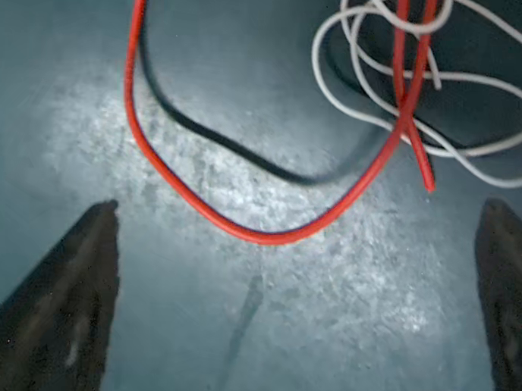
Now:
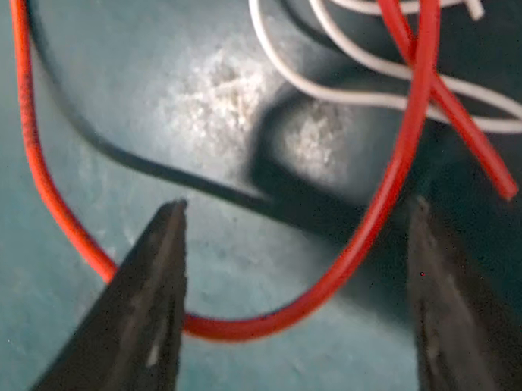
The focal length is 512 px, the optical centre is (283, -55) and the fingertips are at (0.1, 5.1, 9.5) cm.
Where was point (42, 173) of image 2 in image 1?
[131, 112]
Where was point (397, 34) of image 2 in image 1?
[397, 88]
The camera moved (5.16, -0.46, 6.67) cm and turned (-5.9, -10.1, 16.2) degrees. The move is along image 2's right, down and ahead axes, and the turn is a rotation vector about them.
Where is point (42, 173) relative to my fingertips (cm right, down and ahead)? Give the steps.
In image 1: (131, 112)
Lens distortion: small
Corrected for the turn = (131, 112) rotated by (5.9, 10.1, -16.2) degrees = (269, 73)
Shift in x = 269 - 42 = 227 px
Pixels from centre = 269 - 283 = -14 px
Depth = (focal length * move right - pixels from centre * move ahead) / shift = (512 * 5.16 - (-14) * 6.67) / 227 = (2641.92 - (-93.38)) / 227 = 2735.3 / 227 = 12.0 cm
Right of the camera: about -5.7 cm
Down from the camera: about 5.0 cm
Offset = (right, down, depth) - fingertips = (-5.7, 5.0, 12.0) - (0.1, 5.1, 9.5) = (-5.8, -0.1, 2.5) cm
Would the fingertips close on that exact spot? no
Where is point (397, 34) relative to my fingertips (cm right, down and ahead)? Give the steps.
In image 1: (397, 88)
Lens distortion: small
Corrected for the turn = (397, 88) rotated by (5.9, 10.1, -16.2) degrees = (523, -11)
Shift in x = 523 - 397 = 126 px
Pixels from centre = 523 - 283 = 240 px
Depth = (focal length * move right - pixels from centre * move ahead) / shift = (512 * 5.16 - 240 * 6.67) / 126 = (2641.92 - 1600.8) / 126 = 1041.12 / 126 = 8.3 cm
Right of the camera = (x - centre x) * depth / focal length = (397 - 283) * 8.3 / 512 = 1.8 cm
Down from the camera = (y - centre y) * depth / focal length = (34 - (-55)) * 8.3 / 512 = 1.4 cm
Offset = (right, down, depth) - fingertips = (1.8, 1.4, 8.3) - (0.1, 5.1, 9.5) = (1.7, -3.7, -1.2) cm
Would the fingertips close on that exact spot? no
